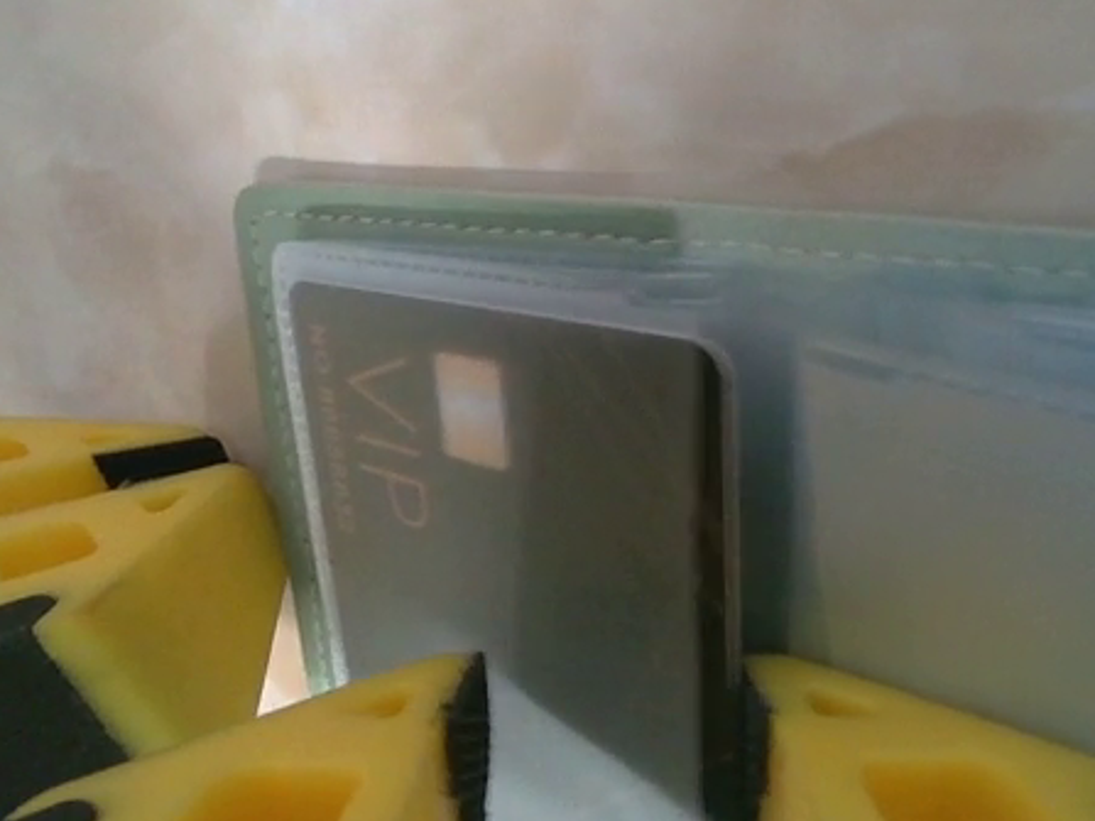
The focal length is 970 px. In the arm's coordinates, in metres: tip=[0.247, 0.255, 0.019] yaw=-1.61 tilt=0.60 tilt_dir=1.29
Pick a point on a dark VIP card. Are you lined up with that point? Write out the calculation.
Dark VIP card: at (532, 498)
Where the gripper would land if lowered straight down: (612, 700)
Offset right in the image ≈ -0.009 m
Offset up in the image ≈ 0.020 m
Image right, in the arm's axes = (cos(yaw), sin(yaw)) = (cos(-1.61), sin(-1.61)) = (-0.039, -0.999)
Image up, in the arm's axes = (-sin(yaw), cos(yaw)) = (0.999, -0.039)
Move = offset right × image right + offset up × image up = -0.009 × (-0.039, -0.999) + 0.020 × (0.999, -0.039) = (0.020, 0.008) m
New position = tip + move = (0.247, 0.255) + (0.020, 0.008) = (0.267, 0.263) m
Distance to move = √(0.020² + 0.008²) = 0.022 m
Lined up (within 0.02 m)? 0.022 ≥ 0.02, so no
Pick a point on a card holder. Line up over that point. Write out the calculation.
Card holder: at (998, 547)
Where the gripper would land if lowered straight down: (612, 700)
Offset right in the image ≈ 0.030 m
Offset up in the image ≈ 0.021 m
Image right, in the arm's axes = (cos(yaw), sin(yaw)) = (cos(-1.61), sin(-1.61)) = (-0.039, -0.999)
Image up, in the arm's axes = (-sin(yaw), cos(yaw)) = (0.999, -0.039)
Move = offset right × image right + offset up × image up = 0.030 × (-0.039, -0.999) + 0.021 × (0.999, -0.039) = (0.020, -0.031) m
New position = tip + move = (0.247, 0.255) + (0.020, -0.031) = (0.267, 0.224) m
Distance to move = √(0.020² + (-0.031)²) = 0.037 m
Already lined up (within 0.02 m)? 0.037 ≥ 0.02, so no
